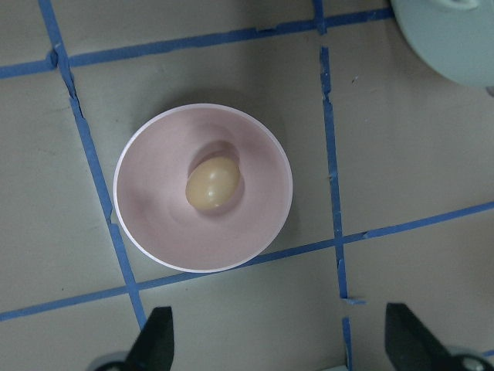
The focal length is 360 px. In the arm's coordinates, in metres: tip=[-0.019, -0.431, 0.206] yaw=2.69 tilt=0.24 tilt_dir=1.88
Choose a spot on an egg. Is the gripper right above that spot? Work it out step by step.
Egg: at (213, 181)
Where the gripper would land: (230, 193)
Error right in the picture ≈ -0.015 m
Error up in the picture ≈ 0.014 m
Picture right, in the arm's axes = (cos(yaw), sin(yaw)) = (cos(2.69), sin(2.69)) = (-0.900, 0.436)
Picture up, in the arm's axes = (-sin(yaw), cos(yaw)) = (-0.436, -0.900)
Move = error right * picture right + error up * picture up = -0.015 * (-0.900, 0.436) + 0.014 * (-0.436, -0.900) = (0.007, -0.019) m
Target = tip + move = (-0.019, -0.431) + (0.007, -0.019) = (-0.012, -0.450) m
Length of the move = sqrt(0.007^2 + (-0.019)^2) = 0.02025 m
Lined up (within 0.02 m)? 0.02025 >= 0.02, so no
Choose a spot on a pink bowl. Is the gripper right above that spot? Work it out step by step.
Pink bowl: at (189, 239)
Where the gripper would land: (230, 193)
Error right in the picture ≈ -0.041 m
Error up in the picture ≈ -0.049 m
Picture right, in the arm's axes = (cos(yaw), sin(yaw)) = (cos(2.69), sin(2.69)) = (-0.900, 0.436)
Picture up, in the arm's axes = (-sin(yaw), cos(yaw)) = (-0.436, -0.900)
Move = error right * picture right + error up * picture up = -0.041 * (-0.900, 0.436) + (-0.049) * (-0.436, -0.900) = (0.058, 0.026) m
Target = tip + move = (-0.019, -0.431) + (0.058, 0.026) = (0.039, -0.405) m
Length of the move = sqrt(0.058^2 + 0.026^2) = 0.064 m
Lined up (within 0.02 m)? 0.064 >= 0.02, so no
